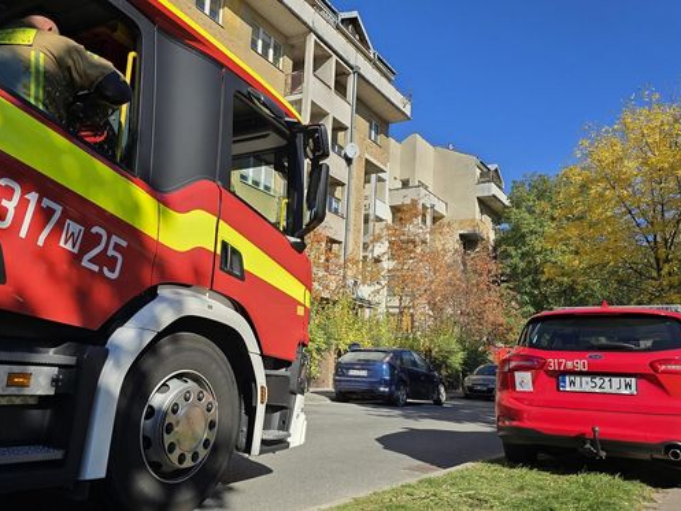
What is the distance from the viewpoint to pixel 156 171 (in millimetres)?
3949

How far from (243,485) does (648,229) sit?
51.4 ft

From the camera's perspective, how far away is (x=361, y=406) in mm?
16860

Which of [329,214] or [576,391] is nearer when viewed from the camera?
[576,391]

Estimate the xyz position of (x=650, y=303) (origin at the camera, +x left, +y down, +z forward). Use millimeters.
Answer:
(-8380, 1302, 19405)

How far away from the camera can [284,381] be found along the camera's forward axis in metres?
5.11

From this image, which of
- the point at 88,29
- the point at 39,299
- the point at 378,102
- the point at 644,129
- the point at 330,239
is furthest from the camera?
the point at 378,102

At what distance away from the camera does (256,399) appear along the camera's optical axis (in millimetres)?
4615

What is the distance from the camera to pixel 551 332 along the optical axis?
23.0 ft

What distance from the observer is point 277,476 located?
244 inches

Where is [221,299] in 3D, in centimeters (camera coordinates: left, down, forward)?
(76, 28, 438)

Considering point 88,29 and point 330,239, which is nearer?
point 88,29

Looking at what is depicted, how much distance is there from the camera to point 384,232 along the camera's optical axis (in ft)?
108

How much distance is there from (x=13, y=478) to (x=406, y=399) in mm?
15964

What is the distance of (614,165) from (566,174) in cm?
142

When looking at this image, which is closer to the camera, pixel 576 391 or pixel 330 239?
pixel 576 391

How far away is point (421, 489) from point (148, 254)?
9.88ft

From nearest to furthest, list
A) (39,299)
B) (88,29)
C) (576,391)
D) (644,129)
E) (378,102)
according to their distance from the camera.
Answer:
(39,299), (88,29), (576,391), (644,129), (378,102)

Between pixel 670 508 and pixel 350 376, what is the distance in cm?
1246

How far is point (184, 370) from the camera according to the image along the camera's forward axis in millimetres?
3990

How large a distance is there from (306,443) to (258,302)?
14.3 feet

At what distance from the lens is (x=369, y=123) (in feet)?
118

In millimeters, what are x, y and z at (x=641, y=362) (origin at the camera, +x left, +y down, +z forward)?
(-2675, 951, 6359)
